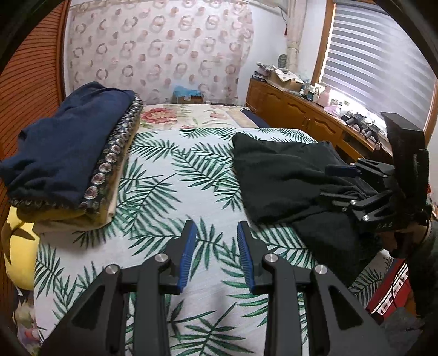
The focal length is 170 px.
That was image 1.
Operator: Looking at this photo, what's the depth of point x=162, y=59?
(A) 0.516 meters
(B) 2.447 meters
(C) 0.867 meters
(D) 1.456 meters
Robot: D
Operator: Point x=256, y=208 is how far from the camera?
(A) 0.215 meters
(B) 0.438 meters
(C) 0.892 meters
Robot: A
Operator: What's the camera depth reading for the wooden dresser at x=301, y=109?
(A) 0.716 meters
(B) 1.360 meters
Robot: B
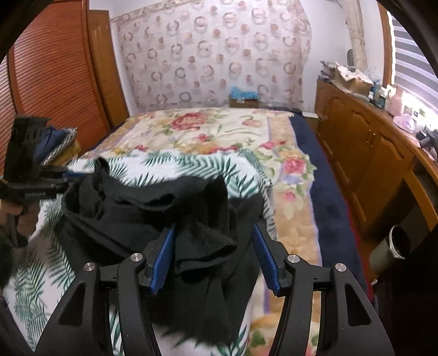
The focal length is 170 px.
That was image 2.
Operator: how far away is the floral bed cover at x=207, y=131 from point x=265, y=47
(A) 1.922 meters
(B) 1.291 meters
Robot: B
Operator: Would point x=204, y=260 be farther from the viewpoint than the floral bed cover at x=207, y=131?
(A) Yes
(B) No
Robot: B
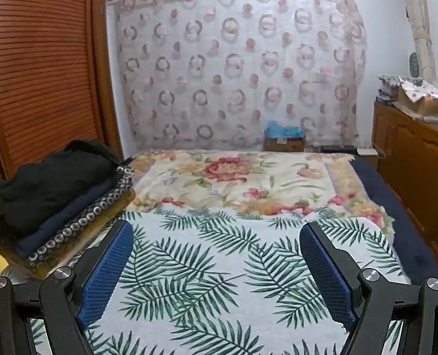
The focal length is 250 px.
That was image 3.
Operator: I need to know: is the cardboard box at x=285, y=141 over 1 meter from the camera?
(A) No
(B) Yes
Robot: B
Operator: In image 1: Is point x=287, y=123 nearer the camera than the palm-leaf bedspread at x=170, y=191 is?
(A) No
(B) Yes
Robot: A
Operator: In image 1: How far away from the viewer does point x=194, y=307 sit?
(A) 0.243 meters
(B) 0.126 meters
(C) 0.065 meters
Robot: B
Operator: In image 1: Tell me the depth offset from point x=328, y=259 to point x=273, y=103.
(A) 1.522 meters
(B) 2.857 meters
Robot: A
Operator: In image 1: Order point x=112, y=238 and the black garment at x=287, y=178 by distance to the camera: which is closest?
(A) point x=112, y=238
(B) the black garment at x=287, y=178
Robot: A
